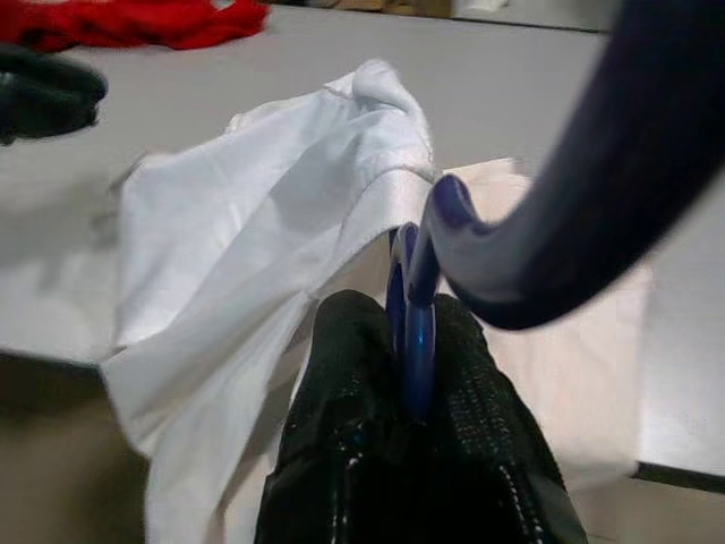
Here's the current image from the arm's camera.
the point at (25, 61) observed depth ... 0.21 m
more distant of the point at (73, 521) / the point at (137, 40) ... the point at (73, 521)
the point at (136, 347) distance to camera ... 0.22 m
the point at (461, 458) depth from viewpoint ... 0.06 m
the point at (470, 330) or the point at (202, 306) nearer camera ... the point at (470, 330)
